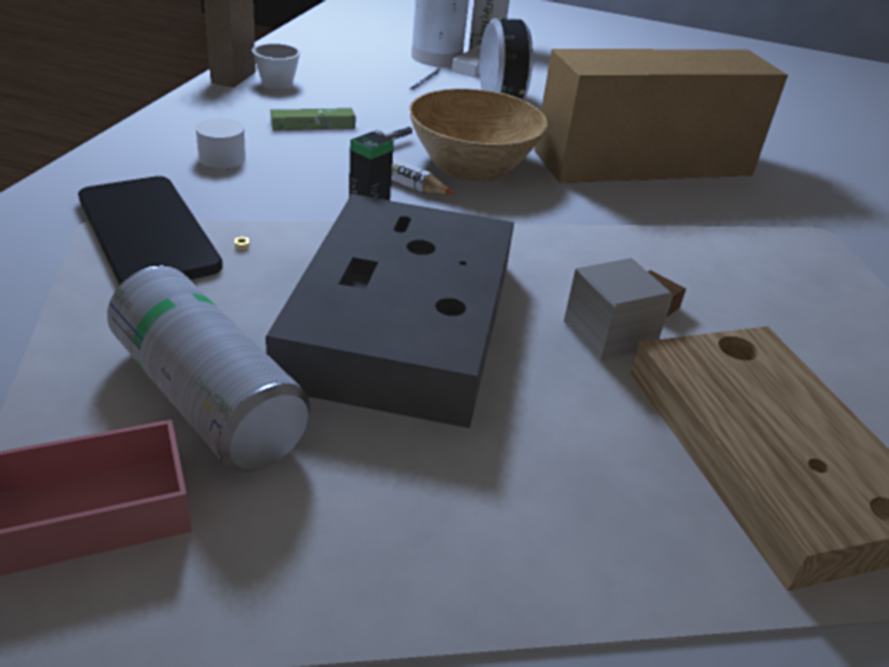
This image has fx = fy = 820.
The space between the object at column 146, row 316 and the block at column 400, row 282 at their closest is 0.5 centimeters.
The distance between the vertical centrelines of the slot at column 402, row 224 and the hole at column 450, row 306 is 9.9 centimeters.
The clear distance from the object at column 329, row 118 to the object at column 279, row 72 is 7.1 centimeters.
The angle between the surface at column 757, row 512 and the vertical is 0 deg.
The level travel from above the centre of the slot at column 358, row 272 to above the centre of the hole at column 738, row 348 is 23.9 centimeters.
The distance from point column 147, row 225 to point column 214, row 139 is 12.1 centimeters.
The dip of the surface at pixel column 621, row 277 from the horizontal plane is 0 deg.
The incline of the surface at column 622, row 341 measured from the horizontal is 90 deg.
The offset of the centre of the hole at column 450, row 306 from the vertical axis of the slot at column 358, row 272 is 6.4 centimeters.
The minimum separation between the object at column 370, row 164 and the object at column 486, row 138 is 7.6 centimeters.
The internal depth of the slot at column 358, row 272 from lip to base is 1.2 centimeters.
